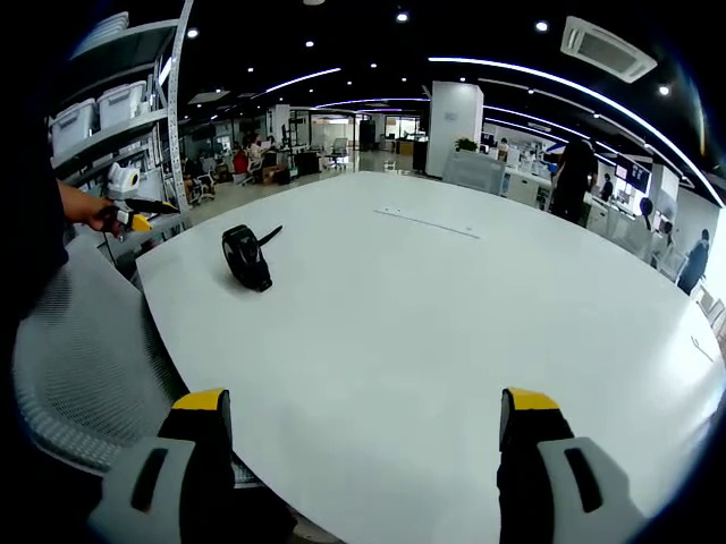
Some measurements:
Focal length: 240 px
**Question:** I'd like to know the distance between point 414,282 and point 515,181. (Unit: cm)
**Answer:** 300.4 cm.

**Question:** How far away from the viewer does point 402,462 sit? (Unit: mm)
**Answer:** 154 mm.

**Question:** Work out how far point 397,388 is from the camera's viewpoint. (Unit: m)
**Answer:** 0.217 m.

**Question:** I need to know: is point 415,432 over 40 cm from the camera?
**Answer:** No.

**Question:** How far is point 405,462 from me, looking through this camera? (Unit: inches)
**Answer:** 6.0 in.

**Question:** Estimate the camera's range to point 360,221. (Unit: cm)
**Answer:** 57.5 cm.

